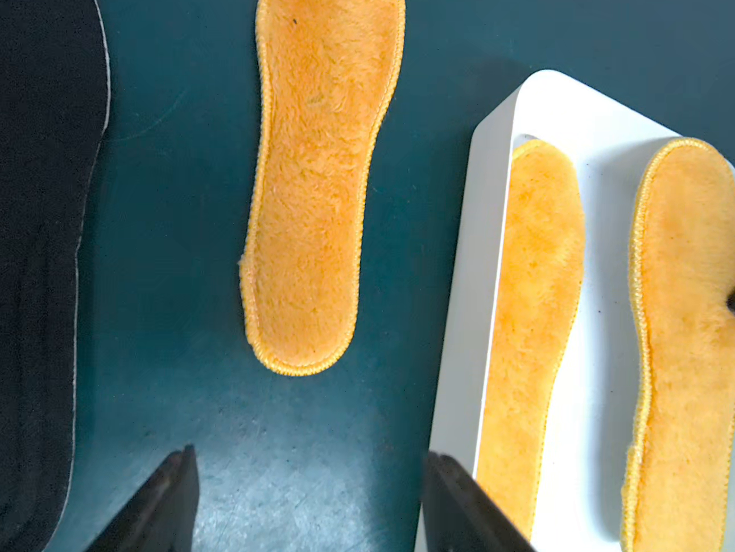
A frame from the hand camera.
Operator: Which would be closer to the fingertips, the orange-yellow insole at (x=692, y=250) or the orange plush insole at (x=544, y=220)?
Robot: Of the orange-yellow insole at (x=692, y=250) and the orange plush insole at (x=544, y=220), the one closer to the gripper's fingertips is the orange plush insole.
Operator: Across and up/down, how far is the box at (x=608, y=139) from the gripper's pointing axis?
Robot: The alignment correction needed for the box at (x=608, y=139) in gripper coordinates is 0.177 meters right and 0.046 meters up.
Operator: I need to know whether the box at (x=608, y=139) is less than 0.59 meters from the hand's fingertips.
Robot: Yes.
